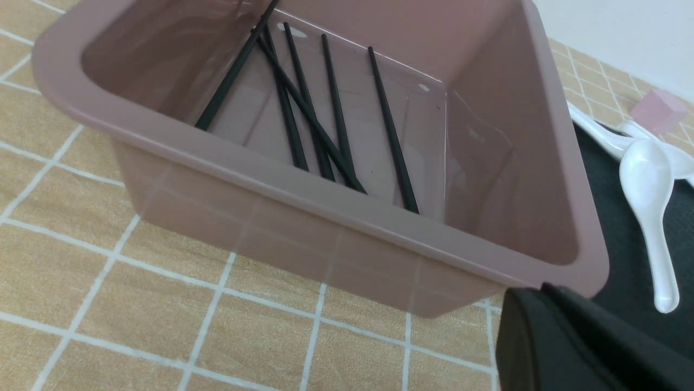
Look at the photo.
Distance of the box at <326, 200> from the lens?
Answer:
Depth: 164 mm.
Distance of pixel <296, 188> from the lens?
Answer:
Depth: 162 mm.
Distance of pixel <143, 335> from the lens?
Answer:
Depth: 199 mm.
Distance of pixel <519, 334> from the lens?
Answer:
Depth: 102 mm.
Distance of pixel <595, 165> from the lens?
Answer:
Depth: 407 mm.
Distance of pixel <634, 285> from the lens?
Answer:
Depth: 336 mm.
